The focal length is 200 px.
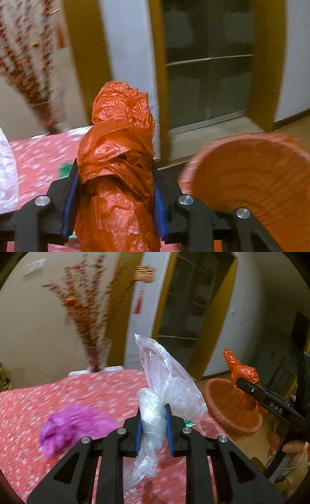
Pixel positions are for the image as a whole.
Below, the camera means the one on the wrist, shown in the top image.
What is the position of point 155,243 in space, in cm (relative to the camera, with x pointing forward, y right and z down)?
(9.1, 0.3, 6.2)

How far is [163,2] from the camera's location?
1028 millimetres

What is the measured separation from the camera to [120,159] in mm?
99

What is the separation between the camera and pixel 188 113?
1508 mm

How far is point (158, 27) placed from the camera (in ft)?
2.66

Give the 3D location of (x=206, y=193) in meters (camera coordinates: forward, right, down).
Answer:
(0.377, 0.110, 0.137)

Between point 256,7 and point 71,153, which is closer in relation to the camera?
point 71,153

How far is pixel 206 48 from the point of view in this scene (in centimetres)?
127.7

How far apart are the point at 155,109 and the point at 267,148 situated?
73.5 centimetres

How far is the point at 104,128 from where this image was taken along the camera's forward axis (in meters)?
0.11

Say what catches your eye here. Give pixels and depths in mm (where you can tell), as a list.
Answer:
- orange trash basket [275, 195]
- crumpled orange plastic bag [119, 179]: 96 mm

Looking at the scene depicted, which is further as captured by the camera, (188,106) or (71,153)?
(188,106)

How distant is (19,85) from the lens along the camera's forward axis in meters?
0.47

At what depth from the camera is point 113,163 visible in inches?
3.82

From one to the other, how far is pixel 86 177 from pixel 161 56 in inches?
34.34

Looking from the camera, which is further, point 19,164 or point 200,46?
point 200,46

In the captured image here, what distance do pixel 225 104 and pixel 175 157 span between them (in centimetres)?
64.0

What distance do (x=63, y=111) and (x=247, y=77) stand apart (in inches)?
58.87
